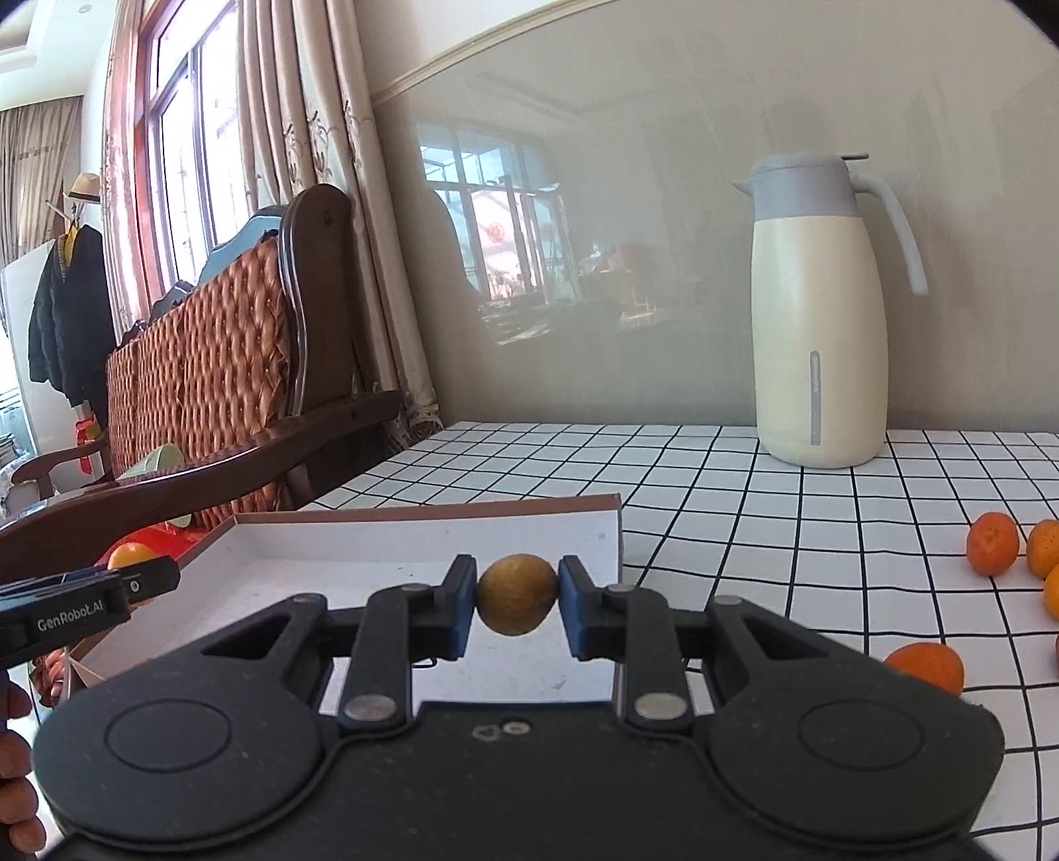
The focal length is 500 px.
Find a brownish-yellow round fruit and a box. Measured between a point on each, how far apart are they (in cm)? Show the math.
Brownish-yellow round fruit: pixel (516, 593), depth ~ 11.9 cm
Box: pixel (255, 560), depth ~ 38.1 cm
Difference in the image plane ~ 23.8 cm
Depth difference = 38.1 - 11.9 = 26.2 cm
Straight-line distance = sqrt(difference in the image plane**2 + depth difference**2) = sqrt(23.8**2 + 26.2**2) = 35.4 cm
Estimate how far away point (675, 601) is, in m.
0.27
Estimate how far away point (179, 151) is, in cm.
132.4
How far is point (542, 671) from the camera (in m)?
0.23
